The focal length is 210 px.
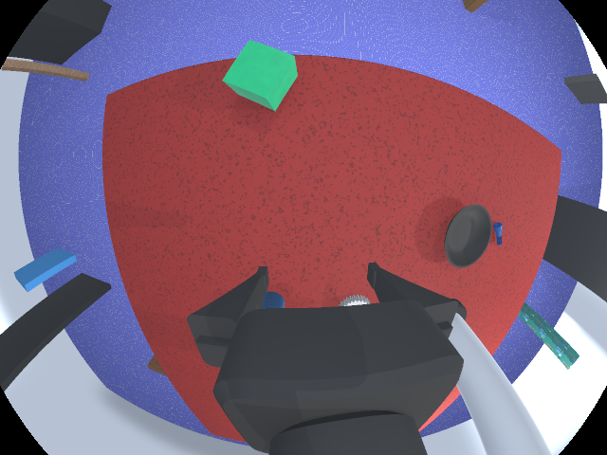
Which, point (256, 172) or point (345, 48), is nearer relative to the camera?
point (256, 172)

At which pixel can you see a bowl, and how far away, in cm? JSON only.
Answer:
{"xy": [468, 235], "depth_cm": 23.7}

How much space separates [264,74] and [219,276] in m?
0.248

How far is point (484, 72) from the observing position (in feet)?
2.408

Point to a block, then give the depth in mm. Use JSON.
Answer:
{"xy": [262, 74], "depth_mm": 153}

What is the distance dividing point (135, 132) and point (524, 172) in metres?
0.601

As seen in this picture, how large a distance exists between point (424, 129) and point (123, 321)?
2.512 meters

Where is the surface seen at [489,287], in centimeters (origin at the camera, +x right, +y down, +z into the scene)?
(33.5, 10.8, 26.8)

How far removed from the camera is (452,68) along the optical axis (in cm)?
76.5

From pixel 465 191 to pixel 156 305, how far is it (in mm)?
519

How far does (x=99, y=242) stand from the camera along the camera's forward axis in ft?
3.849

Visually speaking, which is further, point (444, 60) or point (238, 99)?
point (444, 60)

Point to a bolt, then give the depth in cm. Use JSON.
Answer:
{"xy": [497, 229], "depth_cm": 22.4}

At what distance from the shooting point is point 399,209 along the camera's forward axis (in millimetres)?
235

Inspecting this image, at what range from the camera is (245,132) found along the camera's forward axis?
21.5 cm

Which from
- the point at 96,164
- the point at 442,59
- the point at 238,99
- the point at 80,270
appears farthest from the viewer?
the point at 80,270

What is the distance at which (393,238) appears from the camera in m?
0.246

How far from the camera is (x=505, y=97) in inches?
29.99

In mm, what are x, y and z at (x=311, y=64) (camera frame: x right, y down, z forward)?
(9, -182, 189)

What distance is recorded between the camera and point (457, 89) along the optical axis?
0.602 feet
